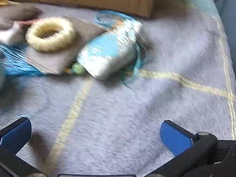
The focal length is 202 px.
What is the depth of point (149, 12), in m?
0.236
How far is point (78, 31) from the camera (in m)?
0.205
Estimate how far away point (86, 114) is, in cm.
16.4
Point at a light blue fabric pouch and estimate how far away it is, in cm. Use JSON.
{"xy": [111, 50], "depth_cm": 18.2}
